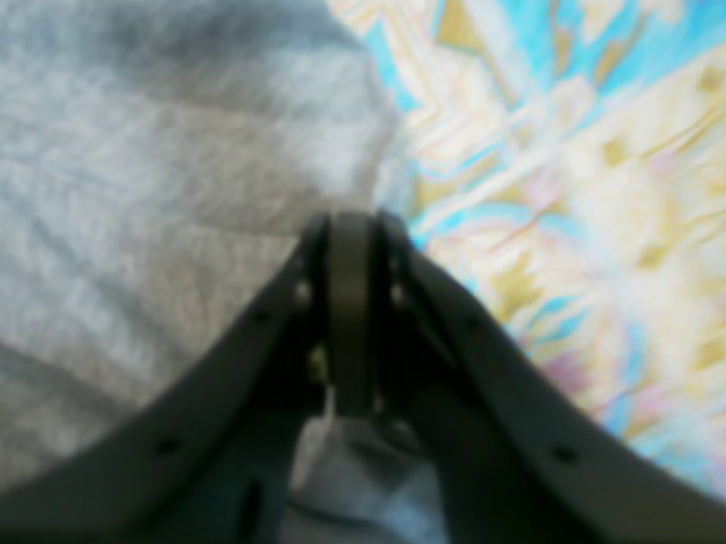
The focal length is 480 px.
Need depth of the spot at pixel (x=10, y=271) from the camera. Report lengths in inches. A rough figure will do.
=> 6 inches
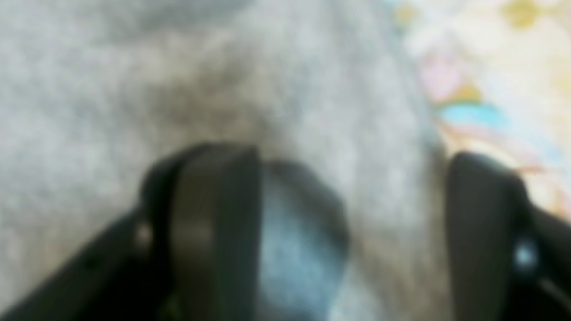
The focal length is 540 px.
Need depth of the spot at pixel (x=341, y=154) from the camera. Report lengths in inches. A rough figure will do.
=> 5 inches
